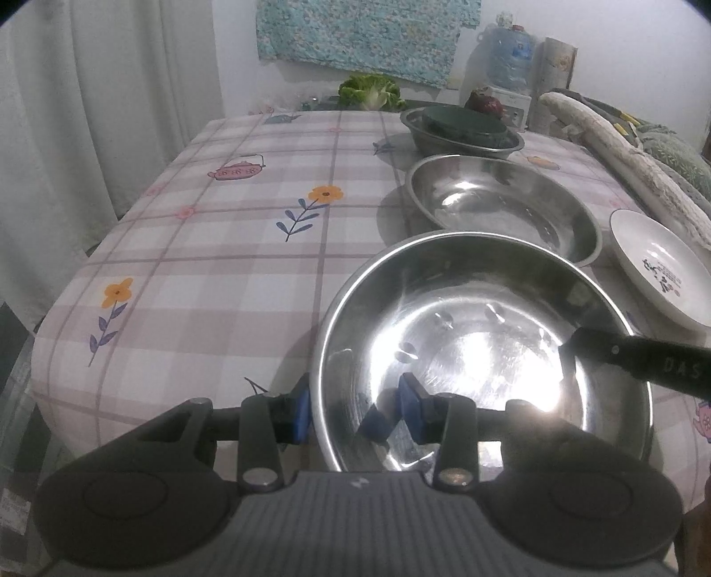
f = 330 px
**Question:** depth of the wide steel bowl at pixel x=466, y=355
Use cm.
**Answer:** Depth: 18.1 cm.

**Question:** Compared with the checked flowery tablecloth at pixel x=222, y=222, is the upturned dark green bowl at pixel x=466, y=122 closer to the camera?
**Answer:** No

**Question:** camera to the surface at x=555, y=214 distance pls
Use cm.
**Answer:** The depth is 30.7 cm.

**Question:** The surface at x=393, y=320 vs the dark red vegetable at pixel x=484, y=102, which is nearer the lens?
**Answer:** The surface at x=393, y=320 is closer to the camera.

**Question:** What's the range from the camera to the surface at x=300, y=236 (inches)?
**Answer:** The camera is 11.1 in from the surface at x=300, y=236.

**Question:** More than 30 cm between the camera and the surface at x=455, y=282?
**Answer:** No

